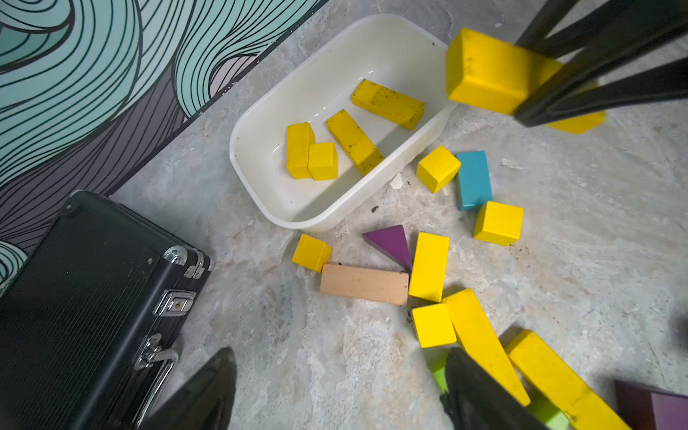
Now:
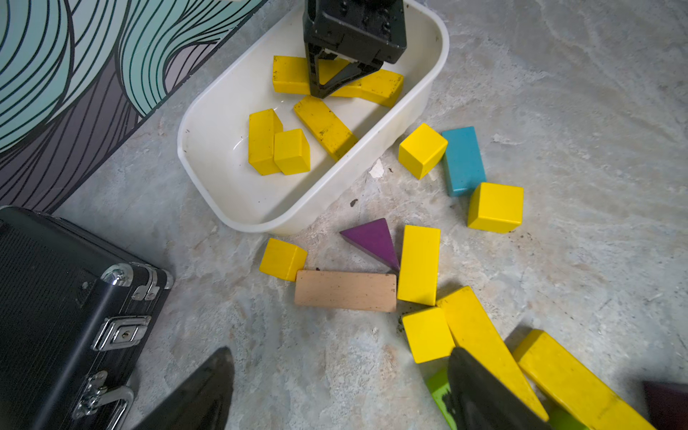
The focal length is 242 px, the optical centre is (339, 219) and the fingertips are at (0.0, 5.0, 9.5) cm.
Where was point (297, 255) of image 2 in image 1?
[324, 250]
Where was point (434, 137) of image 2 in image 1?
[449, 158]
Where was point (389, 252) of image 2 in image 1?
[404, 254]
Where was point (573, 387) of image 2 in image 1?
[553, 379]
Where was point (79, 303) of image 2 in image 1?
[145, 275]
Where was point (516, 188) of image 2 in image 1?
[518, 208]
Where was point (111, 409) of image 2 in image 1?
[159, 367]
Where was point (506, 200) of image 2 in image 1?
[508, 217]
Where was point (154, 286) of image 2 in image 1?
[200, 267]
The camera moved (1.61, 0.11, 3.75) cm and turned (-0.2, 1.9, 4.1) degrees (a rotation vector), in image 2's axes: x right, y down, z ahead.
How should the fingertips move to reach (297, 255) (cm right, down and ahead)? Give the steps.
Same point in image 1: (324, 250)
Lens distortion: small
With the camera's turn undone = (324, 250) rotated by (0.2, -1.9, -4.1) degrees = (318, 250)
Parallax in x = 318 - 297 = 21 px
Pixels from centre = 318 - 339 = -21 px
Depth = (focal length * move right - pixels from centre * move ahead) / parallax = (242 * 1.61 - (-21) * 3.75) / 21 = (389.62 - (-78.75)) / 21 = 468.37 / 21 = 22.3 cm
Right of the camera ≈ -3.9 cm
Down from the camera ≈ 3.1 cm
Offset = (right, down, depth) - fingertips = (-3.9, 3.1, 22.3) - (0.0, 5.0, 9.5) = (-3.9, -1.9, 12.8) cm
Between the fingers? no
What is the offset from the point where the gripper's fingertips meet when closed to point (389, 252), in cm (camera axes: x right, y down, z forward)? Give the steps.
Same point in image 1: (404, 254)
Lens distortion: small
With the camera's turn undone = (404, 254) rotated by (0.2, -1.9, -4.1) degrees = (398, 248)
Parallax in x = 398 - 389 = 9 px, too small to triangulate
Depth by eye ≈ 19.6 cm
Right of the camera = (x - centre x) * depth / focal length = (389 - 339) * 19.6 / 242 = 4.0 cm
Down from the camera = (y - centre y) * depth / focal length = (252 - 219) * 19.6 / 242 = 2.7 cm
Offset = (right, down, depth) - fingertips = (4.0, 2.7, 19.6) - (0.0, 5.0, 9.5) = (4.0, -2.3, 10.1) cm
Between the fingers? no
